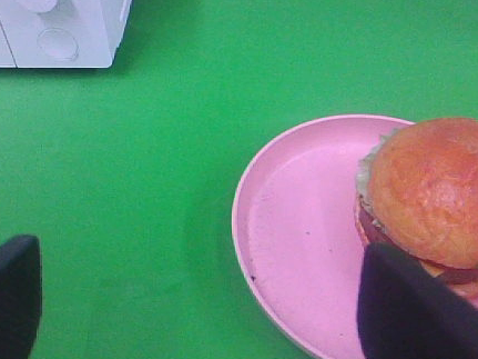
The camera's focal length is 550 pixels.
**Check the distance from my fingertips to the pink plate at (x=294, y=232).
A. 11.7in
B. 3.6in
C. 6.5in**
A

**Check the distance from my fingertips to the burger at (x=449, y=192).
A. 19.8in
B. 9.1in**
B

